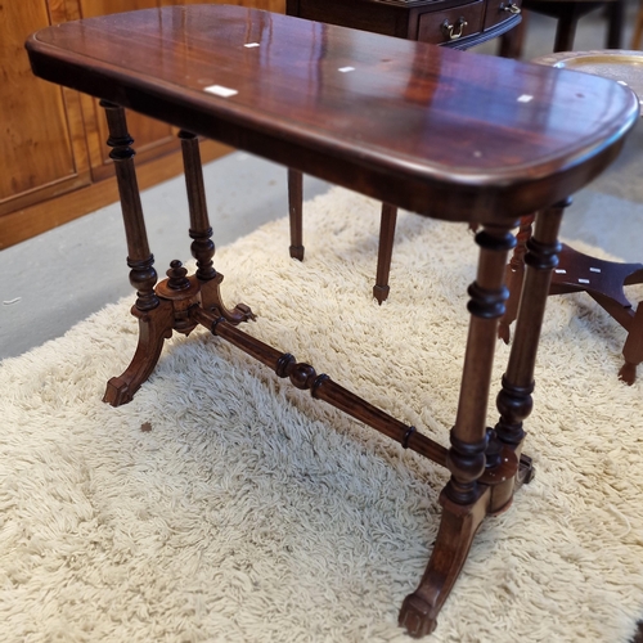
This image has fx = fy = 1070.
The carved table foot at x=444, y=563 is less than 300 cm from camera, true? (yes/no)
yes

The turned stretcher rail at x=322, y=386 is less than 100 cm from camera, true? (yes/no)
no

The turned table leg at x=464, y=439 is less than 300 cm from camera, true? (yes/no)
yes

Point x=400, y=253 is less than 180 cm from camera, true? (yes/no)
no

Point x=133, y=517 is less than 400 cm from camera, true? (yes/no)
yes

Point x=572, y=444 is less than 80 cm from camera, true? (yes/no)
no

